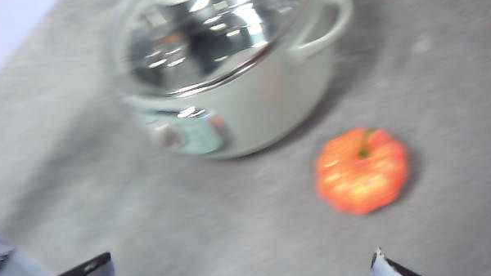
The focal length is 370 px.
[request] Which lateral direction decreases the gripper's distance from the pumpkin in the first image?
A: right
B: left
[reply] A
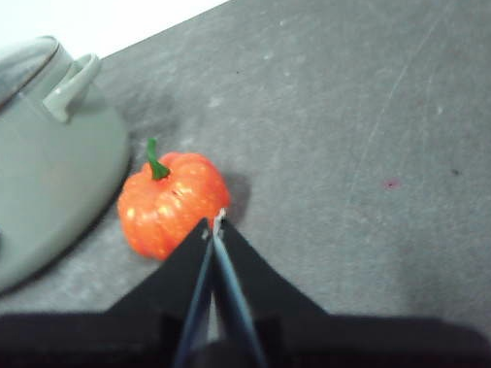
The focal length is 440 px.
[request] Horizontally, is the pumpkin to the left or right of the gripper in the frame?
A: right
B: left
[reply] B
